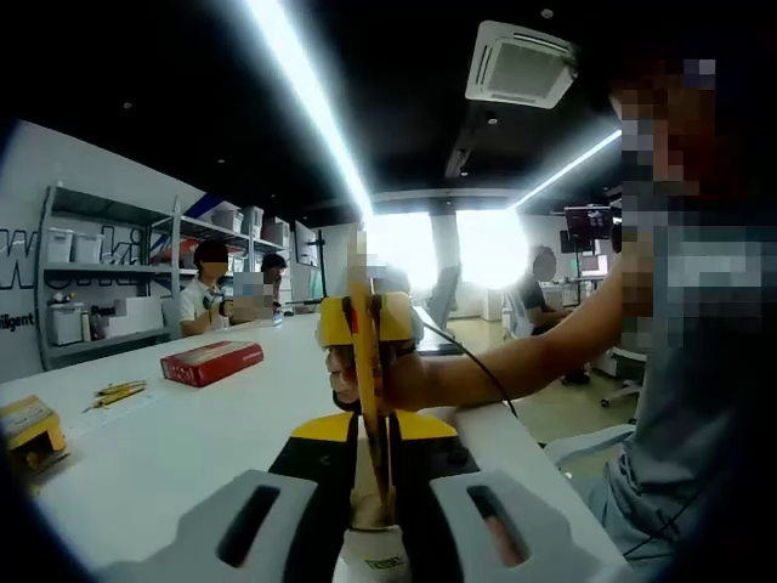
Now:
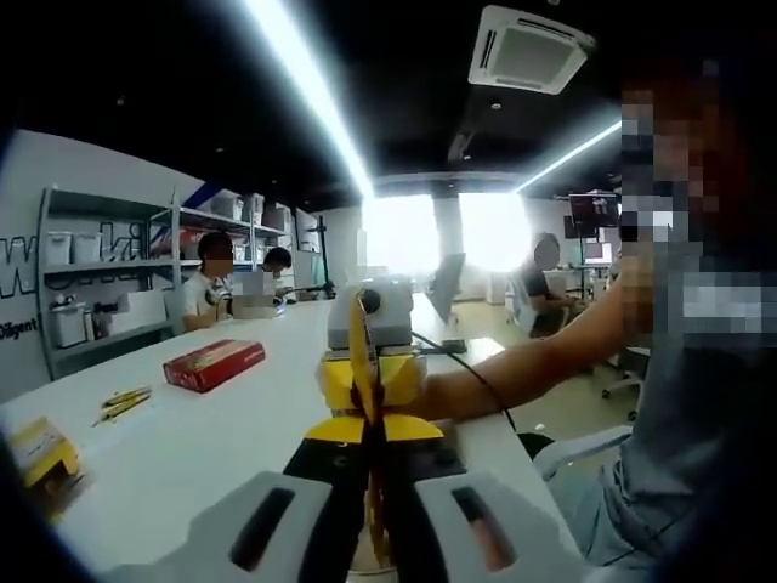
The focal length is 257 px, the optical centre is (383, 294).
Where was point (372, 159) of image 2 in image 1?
[370, 175]
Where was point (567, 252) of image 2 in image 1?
[563, 265]
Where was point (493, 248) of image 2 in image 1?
[490, 264]
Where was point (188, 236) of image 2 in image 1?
[188, 245]
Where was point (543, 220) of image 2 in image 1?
[539, 235]
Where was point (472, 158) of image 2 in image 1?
[469, 175]
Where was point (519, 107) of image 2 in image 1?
[514, 122]
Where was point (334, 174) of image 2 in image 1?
[333, 189]
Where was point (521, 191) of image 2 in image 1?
[517, 207]
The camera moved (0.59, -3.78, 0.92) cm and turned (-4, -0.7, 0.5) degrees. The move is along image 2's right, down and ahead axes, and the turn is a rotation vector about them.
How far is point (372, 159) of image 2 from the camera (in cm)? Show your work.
Same point in image 1: (370, 175)
Lens distortion: too large to triangulate
Depth by eye ≈ 394.9 cm
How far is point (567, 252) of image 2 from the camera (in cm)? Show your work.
Same point in image 1: (563, 265)
Lens distortion: too large to triangulate
Depth by eye ≈ 441.3 cm
